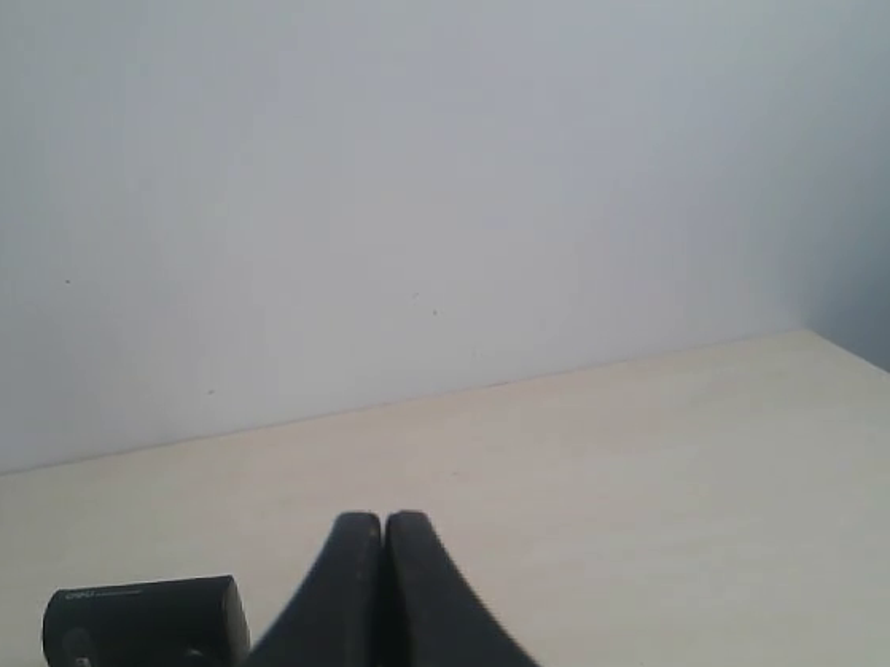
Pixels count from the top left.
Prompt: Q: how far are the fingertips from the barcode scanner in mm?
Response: 317 mm

